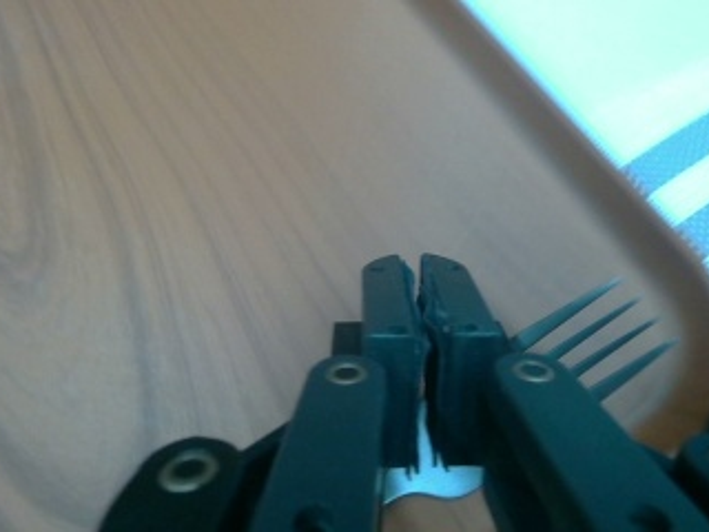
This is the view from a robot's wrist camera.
depth of point 546,373 (millimetres) ... 68
point 650,209 distance from lens (millimetres) ... 122
point 377,355 depth (from camera) (millimetres) ... 75
point 650,209 → point 586,165 length (millimetres) ... 20
distance to point 85,196 minus distance to point 85,506 (millimetres) ... 28
